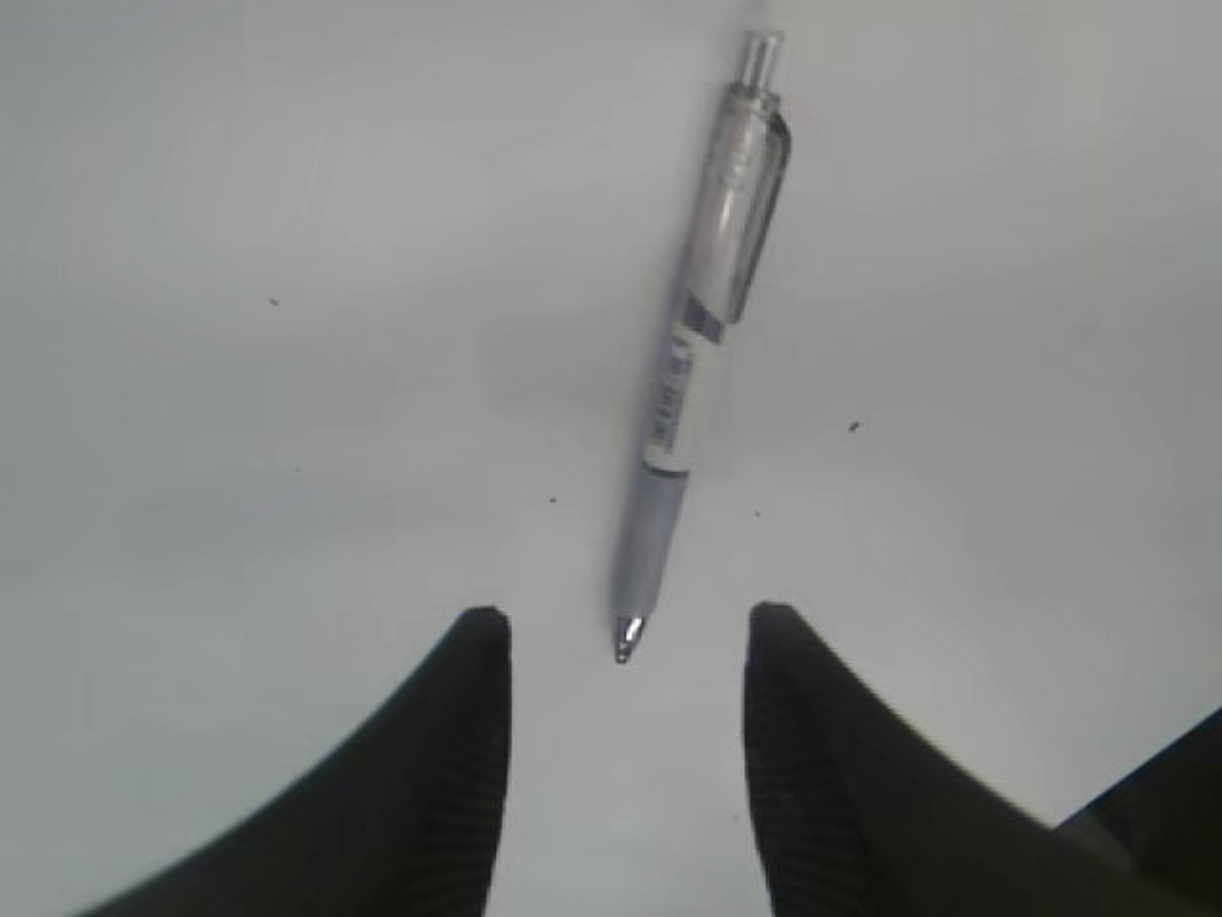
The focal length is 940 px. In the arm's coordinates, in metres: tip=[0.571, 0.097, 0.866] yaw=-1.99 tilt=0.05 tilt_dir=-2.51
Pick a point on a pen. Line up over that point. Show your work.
Pen: at (697, 373)
Spot straight below the gripper: (606, 397)
Offset right in the image ≈ 0.020 m
Offset up in the image ≈ 0.009 m
Image right, in the arm's axes = (cos(yaw), sin(yaw)) = (cos(-1.99), sin(-1.99)) = (-0.407, -0.913)
Image up, in the arm's axes = (-sin(yaw), cos(yaw)) = (0.913, -0.407)
Move = offset right × image right + offset up × image up = 0.020 × (-0.407, -0.913) + 0.009 × (0.913, -0.407) = (0.000, -0.022) m
New position = tip + move = (0.571, 0.097) + (0.000, -0.022) = (0.571, 0.075) m
Distance to move = √(0.000² + (-0.022)²) = 0.022 m
Already lined up (within 0.02 m)? 0.022 ≥ 0.02, so no
